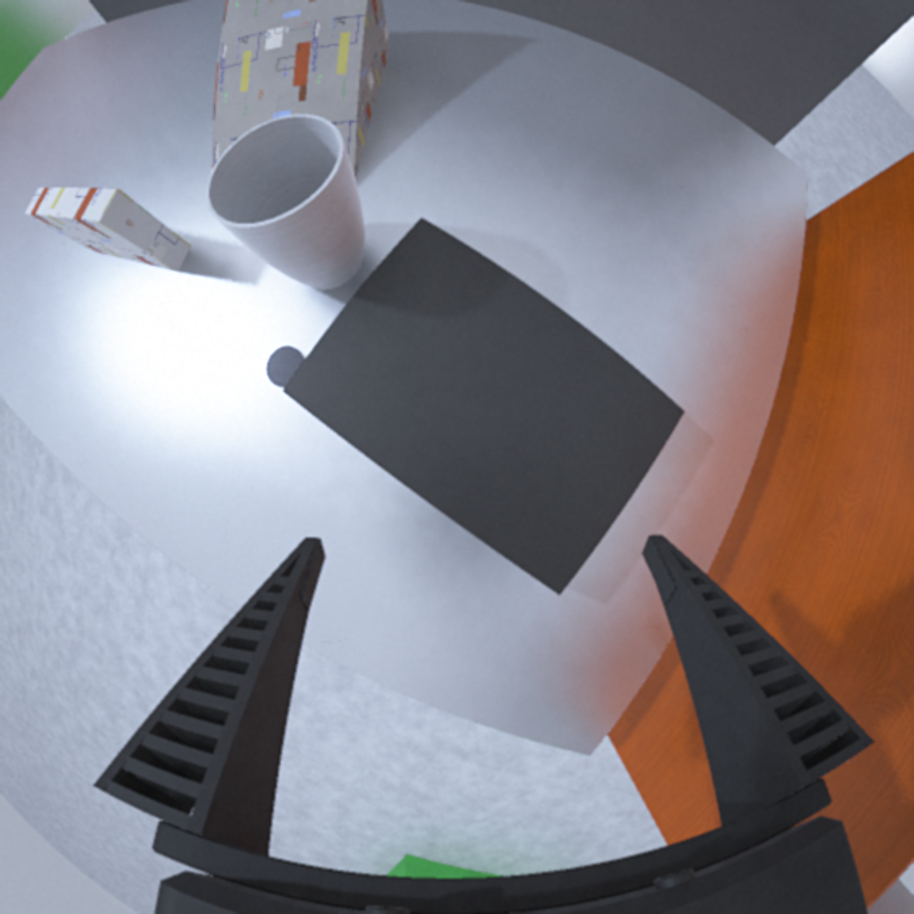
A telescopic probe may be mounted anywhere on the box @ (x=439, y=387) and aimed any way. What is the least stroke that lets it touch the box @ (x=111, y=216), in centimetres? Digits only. 13.9
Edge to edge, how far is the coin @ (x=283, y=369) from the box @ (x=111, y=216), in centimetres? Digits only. 10.6
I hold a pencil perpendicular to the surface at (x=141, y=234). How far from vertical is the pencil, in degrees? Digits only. 90
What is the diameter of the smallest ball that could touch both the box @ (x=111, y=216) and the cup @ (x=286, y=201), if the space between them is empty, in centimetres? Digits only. 7.9
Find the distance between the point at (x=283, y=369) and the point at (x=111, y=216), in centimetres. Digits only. 14.3
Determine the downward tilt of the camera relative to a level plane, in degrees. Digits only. 89
